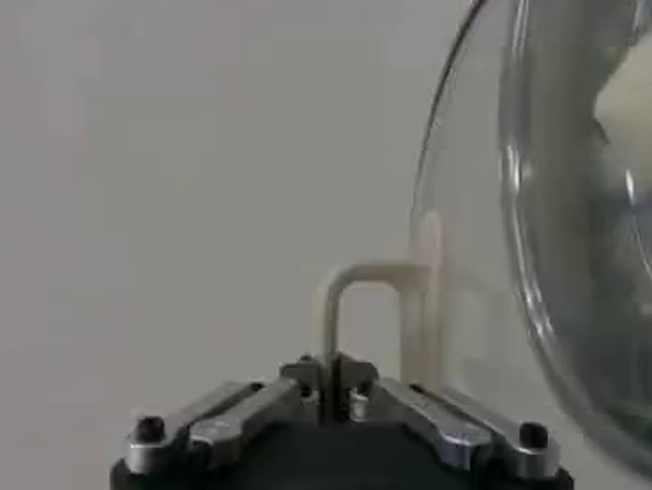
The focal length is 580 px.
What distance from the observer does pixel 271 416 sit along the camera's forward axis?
147 millimetres

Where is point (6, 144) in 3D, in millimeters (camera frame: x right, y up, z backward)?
(-311, 98, -547)

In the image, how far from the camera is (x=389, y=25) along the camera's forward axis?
0.567 metres

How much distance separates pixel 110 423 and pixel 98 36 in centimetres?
37.3

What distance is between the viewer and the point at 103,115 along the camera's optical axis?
55.4 centimetres

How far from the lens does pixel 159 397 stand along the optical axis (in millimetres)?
535

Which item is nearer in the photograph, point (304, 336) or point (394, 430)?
point (394, 430)

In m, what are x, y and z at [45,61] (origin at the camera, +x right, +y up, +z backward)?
(-0.278, 0.181, -0.554)

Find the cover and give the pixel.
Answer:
(566,276)

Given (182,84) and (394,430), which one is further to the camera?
(182,84)

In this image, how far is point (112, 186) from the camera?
1.802 ft

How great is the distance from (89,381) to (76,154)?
215 millimetres

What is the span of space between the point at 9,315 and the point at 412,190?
1.304 feet

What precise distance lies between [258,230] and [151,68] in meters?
0.194

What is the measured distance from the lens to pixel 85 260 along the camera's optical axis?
0.543m

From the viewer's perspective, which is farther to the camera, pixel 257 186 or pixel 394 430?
pixel 257 186

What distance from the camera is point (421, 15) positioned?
0.568m

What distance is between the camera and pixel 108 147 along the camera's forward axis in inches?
21.73
